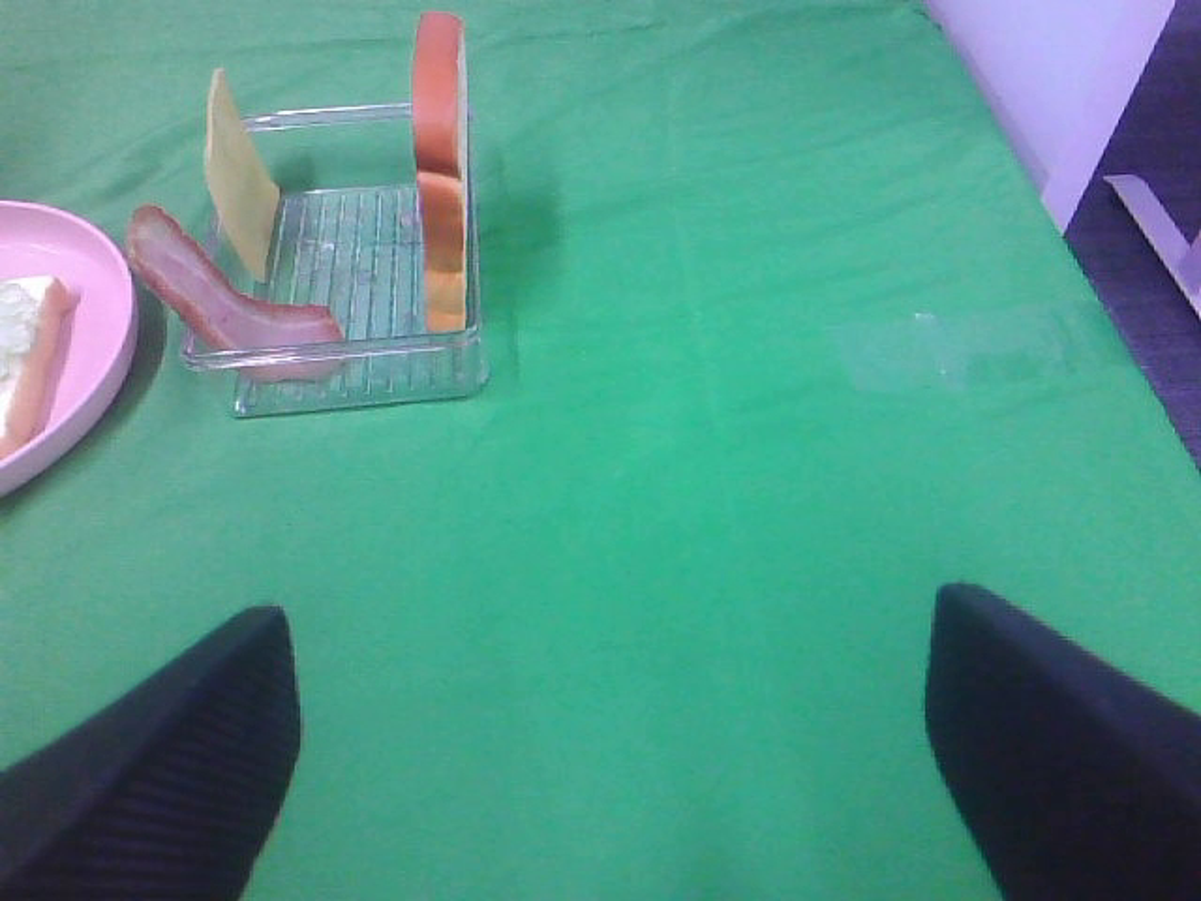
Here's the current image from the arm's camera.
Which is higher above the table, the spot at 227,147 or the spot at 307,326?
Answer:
It's the spot at 227,147.
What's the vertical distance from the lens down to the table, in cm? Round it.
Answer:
The camera is at 35 cm.
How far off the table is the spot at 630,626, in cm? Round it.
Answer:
Its height is 0 cm.
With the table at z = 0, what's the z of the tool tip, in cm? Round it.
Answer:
The tips are 23 cm up.
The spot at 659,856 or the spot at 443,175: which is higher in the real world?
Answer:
The spot at 443,175 is higher.
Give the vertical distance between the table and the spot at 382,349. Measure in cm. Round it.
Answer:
It's 3 cm up.
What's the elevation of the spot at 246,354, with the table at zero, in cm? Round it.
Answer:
Its height is 3 cm.
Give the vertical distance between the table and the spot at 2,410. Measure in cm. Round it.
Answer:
Its height is 2 cm.
